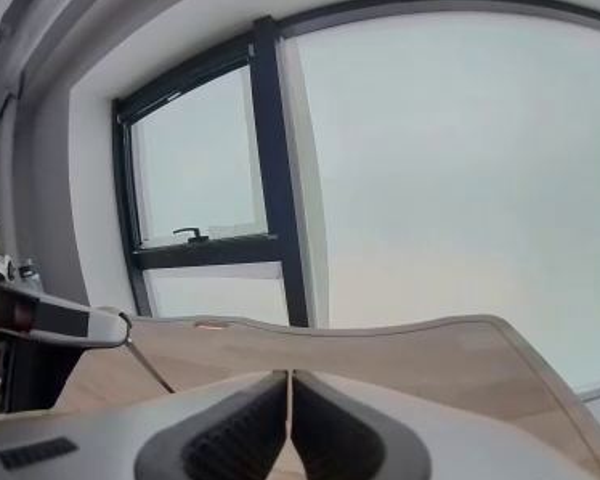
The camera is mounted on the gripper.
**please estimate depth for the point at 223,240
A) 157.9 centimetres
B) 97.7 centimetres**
B

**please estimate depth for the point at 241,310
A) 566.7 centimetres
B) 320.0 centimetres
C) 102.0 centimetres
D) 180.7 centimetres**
C

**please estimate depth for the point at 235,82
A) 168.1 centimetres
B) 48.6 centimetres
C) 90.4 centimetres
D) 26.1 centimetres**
C

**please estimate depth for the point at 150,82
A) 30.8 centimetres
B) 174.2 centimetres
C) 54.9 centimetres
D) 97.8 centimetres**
D

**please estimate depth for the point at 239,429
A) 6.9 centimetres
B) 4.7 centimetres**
A

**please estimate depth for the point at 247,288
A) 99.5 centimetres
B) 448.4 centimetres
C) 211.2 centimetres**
A

